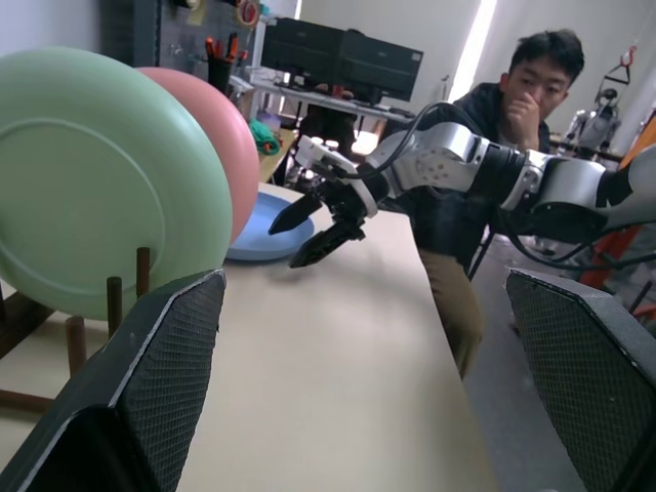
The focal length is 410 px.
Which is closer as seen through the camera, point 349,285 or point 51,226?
point 51,226

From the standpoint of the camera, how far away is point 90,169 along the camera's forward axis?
0.778 ft

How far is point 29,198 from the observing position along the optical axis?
0.808 ft

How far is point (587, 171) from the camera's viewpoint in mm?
394

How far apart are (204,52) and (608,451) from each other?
1235 millimetres

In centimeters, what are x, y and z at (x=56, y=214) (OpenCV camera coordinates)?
(-16.9, -2.2, 25.1)

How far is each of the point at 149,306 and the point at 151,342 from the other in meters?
0.010

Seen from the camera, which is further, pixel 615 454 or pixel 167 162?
pixel 167 162

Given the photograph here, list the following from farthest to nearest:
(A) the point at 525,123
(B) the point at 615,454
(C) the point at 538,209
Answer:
1. (A) the point at 525,123
2. (C) the point at 538,209
3. (B) the point at 615,454

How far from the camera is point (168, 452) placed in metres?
0.068

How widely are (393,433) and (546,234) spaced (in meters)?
0.278

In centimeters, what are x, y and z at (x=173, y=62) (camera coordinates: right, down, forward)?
(-36.4, -44.5, 95.4)

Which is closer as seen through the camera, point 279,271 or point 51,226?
point 51,226

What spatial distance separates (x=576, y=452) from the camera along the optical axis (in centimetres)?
7.1

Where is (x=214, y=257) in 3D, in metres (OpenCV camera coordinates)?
(-0.076, 0.006, 0.275)

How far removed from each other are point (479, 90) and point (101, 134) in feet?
3.257

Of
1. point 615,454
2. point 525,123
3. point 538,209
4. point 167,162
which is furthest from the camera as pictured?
point 525,123

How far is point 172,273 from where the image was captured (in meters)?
0.268

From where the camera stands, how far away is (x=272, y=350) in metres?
0.335

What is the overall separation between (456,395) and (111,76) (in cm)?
33.4

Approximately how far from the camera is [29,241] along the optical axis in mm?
259

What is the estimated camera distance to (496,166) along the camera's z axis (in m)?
0.423

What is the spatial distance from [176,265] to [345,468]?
16.8cm
